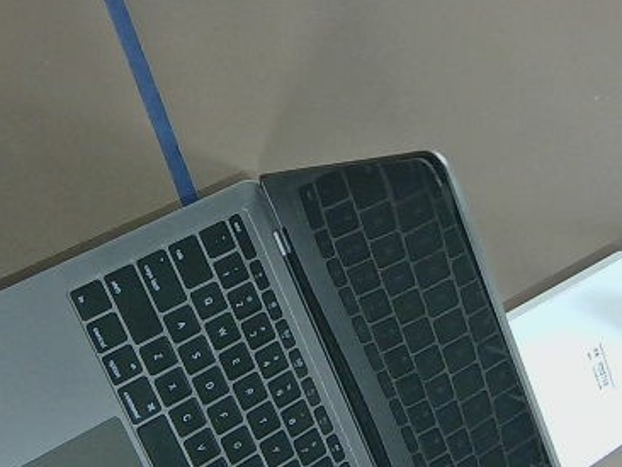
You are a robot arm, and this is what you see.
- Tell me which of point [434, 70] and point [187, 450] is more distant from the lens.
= point [434, 70]
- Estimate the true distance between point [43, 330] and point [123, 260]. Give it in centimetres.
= 5.4
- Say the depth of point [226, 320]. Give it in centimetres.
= 44.7
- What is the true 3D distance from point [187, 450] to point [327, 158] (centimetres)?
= 18.6
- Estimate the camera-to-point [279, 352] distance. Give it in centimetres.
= 46.0
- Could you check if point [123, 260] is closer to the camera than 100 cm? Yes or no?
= yes
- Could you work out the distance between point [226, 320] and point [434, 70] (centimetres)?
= 20.8
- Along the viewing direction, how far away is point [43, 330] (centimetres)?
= 41.0
